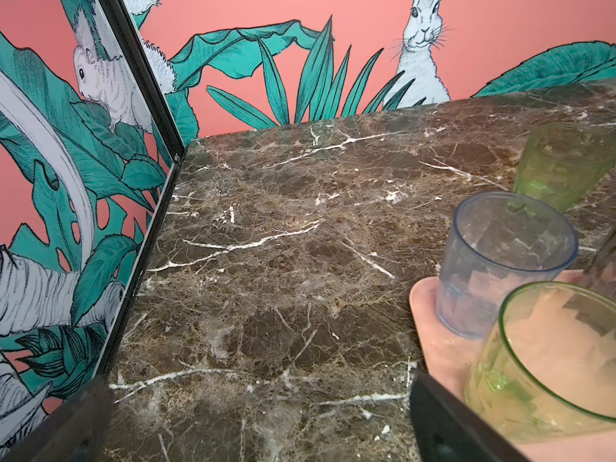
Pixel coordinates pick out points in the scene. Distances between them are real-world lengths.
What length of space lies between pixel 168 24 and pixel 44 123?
308 mm

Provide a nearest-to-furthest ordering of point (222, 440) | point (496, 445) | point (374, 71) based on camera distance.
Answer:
point (496, 445) < point (222, 440) < point (374, 71)

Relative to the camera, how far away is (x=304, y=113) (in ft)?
2.194

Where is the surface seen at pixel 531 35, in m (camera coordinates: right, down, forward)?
(0.395, -0.331, 0.612)

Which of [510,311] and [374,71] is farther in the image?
[374,71]

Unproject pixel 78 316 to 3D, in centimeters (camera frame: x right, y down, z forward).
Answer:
(-31.9, 11.1, 38.2)

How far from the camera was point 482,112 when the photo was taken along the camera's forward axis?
63.2 cm

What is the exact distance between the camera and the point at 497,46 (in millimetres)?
618

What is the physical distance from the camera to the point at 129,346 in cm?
38.2

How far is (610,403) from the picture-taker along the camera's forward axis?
244mm

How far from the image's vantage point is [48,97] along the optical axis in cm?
34.3

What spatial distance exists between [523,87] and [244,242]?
62.7 centimetres

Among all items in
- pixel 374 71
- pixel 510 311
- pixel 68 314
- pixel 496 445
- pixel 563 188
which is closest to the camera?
pixel 496 445

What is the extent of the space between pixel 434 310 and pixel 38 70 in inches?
22.11

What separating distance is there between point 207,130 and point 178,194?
0.191 metres

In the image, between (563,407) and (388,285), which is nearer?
(563,407)

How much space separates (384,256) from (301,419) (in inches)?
8.71

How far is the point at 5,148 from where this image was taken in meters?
0.284

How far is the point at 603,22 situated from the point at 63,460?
875 millimetres

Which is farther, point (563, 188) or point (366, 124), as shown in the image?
point (366, 124)

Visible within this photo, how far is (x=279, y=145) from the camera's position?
0.630 metres

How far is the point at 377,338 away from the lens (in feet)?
1.239

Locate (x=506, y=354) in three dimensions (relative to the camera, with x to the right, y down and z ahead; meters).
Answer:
(0.124, 0.073, 0.224)
